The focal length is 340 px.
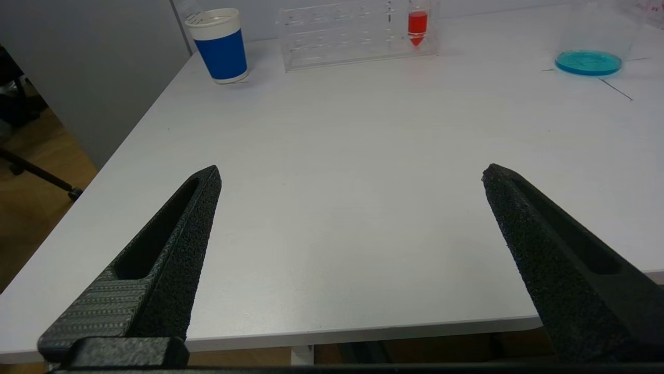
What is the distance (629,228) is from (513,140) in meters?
0.125

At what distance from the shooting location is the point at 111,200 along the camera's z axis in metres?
0.344

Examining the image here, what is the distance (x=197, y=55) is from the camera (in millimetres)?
666

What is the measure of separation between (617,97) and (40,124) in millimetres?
3100

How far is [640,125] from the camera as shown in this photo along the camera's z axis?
0.329m

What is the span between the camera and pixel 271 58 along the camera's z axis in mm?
595

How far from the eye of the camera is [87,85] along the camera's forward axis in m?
0.822

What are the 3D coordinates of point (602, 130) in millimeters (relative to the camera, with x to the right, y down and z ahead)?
(274, -54, 332)

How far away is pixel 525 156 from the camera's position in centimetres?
31.6

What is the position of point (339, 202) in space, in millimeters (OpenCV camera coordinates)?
(9, 16, 300)

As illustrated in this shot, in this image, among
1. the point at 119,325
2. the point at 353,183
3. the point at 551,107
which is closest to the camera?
the point at 119,325

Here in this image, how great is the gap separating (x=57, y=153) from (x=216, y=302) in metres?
2.412

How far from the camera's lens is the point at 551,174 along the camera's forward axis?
29.4 cm

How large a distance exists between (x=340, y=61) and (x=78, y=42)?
2.052ft

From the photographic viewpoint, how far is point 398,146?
352 millimetres

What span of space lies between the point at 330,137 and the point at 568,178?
0.757ft

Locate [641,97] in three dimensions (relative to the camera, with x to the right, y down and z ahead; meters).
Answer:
(0.344, -0.096, 0.365)

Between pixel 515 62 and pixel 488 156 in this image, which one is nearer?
pixel 488 156

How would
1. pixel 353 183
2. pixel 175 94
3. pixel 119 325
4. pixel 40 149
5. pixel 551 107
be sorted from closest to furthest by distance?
1. pixel 119 325
2. pixel 353 183
3. pixel 551 107
4. pixel 175 94
5. pixel 40 149

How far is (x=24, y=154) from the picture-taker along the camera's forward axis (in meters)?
2.093

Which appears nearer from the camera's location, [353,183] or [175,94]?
[353,183]

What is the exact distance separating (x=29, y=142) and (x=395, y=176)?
2787mm

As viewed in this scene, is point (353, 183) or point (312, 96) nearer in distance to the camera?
point (353, 183)
